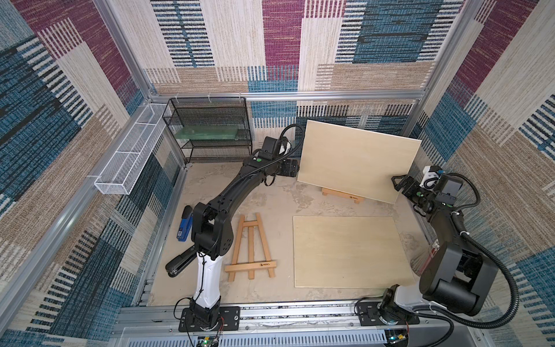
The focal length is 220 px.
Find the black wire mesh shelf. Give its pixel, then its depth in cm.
(203, 128), 108.4 cm
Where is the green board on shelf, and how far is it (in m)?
(188, 132), 1.003 m
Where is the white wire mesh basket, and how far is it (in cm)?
(121, 169), 73.2 cm
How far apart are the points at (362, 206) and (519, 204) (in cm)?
51.2
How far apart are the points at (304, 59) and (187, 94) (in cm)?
51.3
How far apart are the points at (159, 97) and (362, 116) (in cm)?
93.9
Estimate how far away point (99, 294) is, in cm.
69.0
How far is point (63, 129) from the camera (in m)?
0.577
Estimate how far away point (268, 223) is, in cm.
99.0
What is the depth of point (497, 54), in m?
0.659
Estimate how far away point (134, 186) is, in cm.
69.7
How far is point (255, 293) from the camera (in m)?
0.805
